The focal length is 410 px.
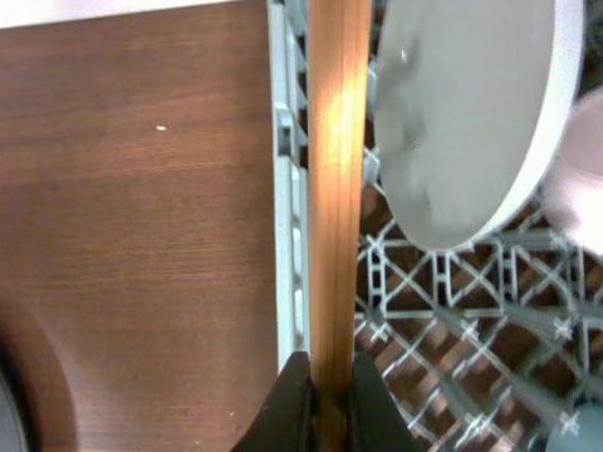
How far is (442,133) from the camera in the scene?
0.734 feet

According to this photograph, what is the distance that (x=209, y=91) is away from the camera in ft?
1.203

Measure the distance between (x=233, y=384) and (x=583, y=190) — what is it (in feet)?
0.969

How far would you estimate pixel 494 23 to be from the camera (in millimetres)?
175

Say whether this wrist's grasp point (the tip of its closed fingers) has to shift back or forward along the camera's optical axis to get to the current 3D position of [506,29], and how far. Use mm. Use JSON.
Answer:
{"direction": "forward", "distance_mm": 74}

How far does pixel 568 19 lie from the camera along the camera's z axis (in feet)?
0.455

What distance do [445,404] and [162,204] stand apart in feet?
0.949

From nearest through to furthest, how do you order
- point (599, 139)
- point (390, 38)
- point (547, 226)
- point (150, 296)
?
1. point (599, 139)
2. point (390, 38)
3. point (547, 226)
4. point (150, 296)

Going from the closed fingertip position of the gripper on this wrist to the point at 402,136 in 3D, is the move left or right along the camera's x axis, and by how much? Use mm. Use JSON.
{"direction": "right", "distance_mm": 63}

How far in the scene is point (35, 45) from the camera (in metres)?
0.392

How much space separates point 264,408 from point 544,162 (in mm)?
151

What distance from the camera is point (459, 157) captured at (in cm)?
21.0

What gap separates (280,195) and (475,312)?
0.180 meters

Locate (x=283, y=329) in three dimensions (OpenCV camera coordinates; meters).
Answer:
(-0.010, 0.061, 0.241)

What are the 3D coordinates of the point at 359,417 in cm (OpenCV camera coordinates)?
(1.0, 3.1, 6.6)

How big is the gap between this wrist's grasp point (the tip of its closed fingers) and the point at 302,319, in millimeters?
155

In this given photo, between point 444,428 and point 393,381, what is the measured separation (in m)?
0.053

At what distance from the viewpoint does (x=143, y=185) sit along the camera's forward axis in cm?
36.9

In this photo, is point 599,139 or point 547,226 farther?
point 547,226

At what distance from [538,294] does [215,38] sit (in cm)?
34.7

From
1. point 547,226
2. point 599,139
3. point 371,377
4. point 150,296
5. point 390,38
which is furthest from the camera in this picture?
point 150,296

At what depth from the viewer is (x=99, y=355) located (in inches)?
14.33

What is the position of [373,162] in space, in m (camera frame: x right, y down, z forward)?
(0.056, -0.049, 0.315)

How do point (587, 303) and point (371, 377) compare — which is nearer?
point (371, 377)

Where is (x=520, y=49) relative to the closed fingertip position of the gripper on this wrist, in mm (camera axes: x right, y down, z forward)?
(85, -107, 66)

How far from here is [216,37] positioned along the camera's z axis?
36.9 cm

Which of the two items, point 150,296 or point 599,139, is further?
point 150,296
